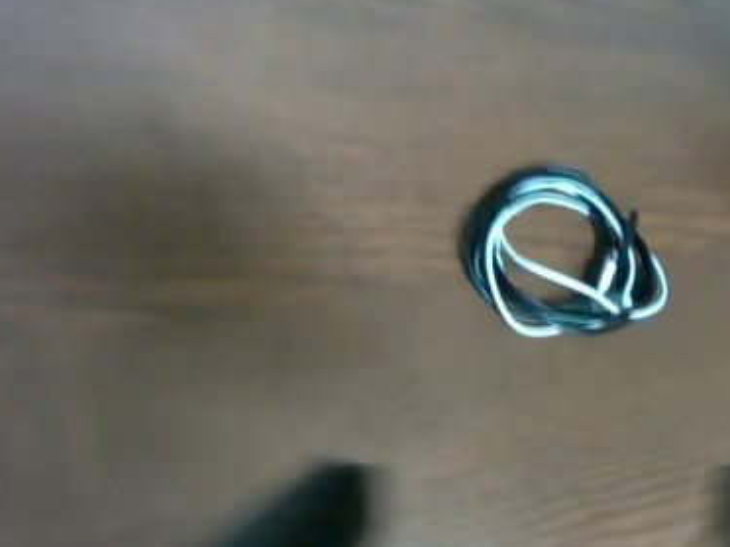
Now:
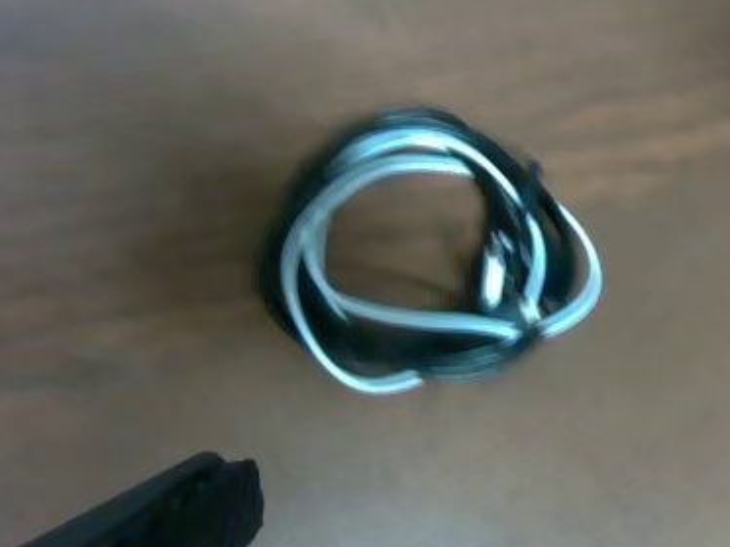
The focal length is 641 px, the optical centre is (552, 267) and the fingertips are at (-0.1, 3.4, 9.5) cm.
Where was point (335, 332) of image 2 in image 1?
[509, 291]
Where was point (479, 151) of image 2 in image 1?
[598, 198]
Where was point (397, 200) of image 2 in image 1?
[544, 221]
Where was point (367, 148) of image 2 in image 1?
[531, 184]
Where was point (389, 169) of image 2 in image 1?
[543, 200]
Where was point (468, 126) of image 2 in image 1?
[591, 183]
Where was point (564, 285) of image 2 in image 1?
[644, 294]
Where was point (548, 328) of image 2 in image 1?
[634, 314]
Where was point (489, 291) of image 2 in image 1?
[603, 280]
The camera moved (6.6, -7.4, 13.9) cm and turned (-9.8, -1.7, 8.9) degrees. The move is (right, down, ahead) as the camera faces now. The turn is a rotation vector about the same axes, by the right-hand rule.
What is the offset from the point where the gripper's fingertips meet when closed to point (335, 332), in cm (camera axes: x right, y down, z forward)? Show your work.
In image 1: (509, 291)
Lens distortion: small
With the camera's turn undone = (509, 291) rotated by (9.8, 1.7, -8.9) degrees = (523, 186)
Shift in x = 523 − 335 = 188 px
Pixels from centre = 523 − 552 = -29 px
Depth = (focal length × move right − pixels from centre × move ahead) ÷ shift = (641 × 6.6 − (-29) × 13.9) ÷ 188 = (4230.6 − (-403.1)) ÷ 188 = 4633.7 ÷ 188 = 24.6 cm
Right of the camera = (x − centre x) × depth ÷ focal length = (335 − 552) × 24.6 ÷ 641 = -8.3 cm
Down from the camera = (y − centre y) × depth ÷ focal length = (332 − 267) × 24.6 ÷ 641 = 2.5 cm
From the fingertips = (right, down, depth) − fingertips = (-8.3, 2.5, 24.6) − (-0.1, 3.4, 9.5) = (-8.2, -0.9, 15.1) cm
If I closed now, would that point be between the fingertips? no
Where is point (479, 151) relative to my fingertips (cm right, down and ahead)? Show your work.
In image 1: (598, 198)
Lens distortion: small
With the camera's turn undone = (598, 198) rotated by (9.8, 1.7, -8.9) degrees = (599, 76)
Shift in x = 599 − 479 = 120 px
Pixels from centre = 599 − 552 = 47 px
Depth = (focal length × move right − pixels from centre × move ahead) ÷ shift = (641 × 6.6 − 47 × 13.9) ÷ 120 = (4230.6 − 653.3) ÷ 120 = 3577.3 ÷ 120 = 29.8 cm
Right of the camera = (x − centre x) × depth ÷ focal length = (479 − 552) × 29.8 ÷ 641 = -3.4 cm
Down from the camera = (y − centre y) × depth ÷ focal length = (151 − 267) × 29.8 ÷ 641 = -5.4 cm
From the fingertips = (right, down, depth) − fingertips = (-3.4, -5.4, 29.8) − (-0.1, 3.4, 9.5) = (-3.3, -8.8, 20.3) cm
If I closed now, would that point be between the fingertips? no
